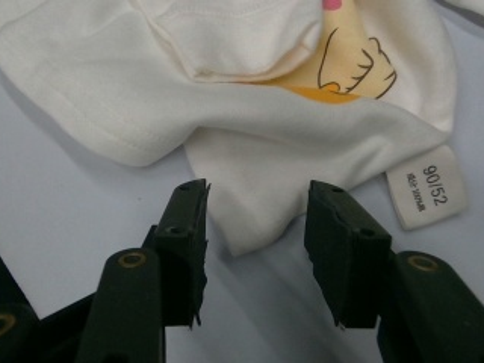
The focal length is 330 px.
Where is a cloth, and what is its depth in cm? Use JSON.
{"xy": [79, 52], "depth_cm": 14.8}
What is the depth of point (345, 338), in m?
0.100
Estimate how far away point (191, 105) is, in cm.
11.8
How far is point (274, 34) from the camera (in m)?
0.139
